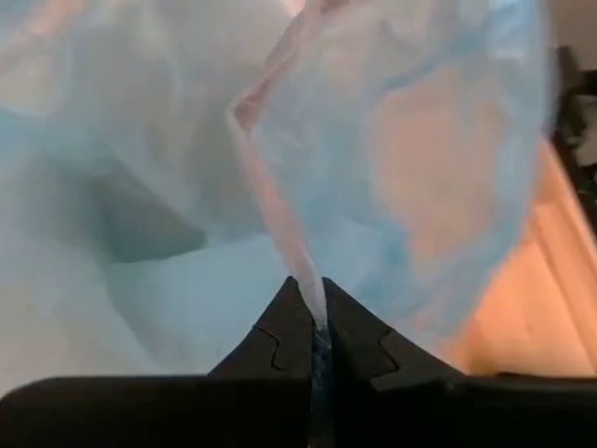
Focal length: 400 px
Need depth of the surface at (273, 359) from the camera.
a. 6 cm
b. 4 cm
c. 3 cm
a
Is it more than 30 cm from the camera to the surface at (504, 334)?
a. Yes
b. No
a
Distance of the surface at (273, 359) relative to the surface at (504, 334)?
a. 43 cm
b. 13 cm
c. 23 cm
a
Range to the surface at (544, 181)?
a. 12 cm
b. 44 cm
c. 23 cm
b
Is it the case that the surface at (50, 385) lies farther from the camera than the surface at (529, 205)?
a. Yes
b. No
b
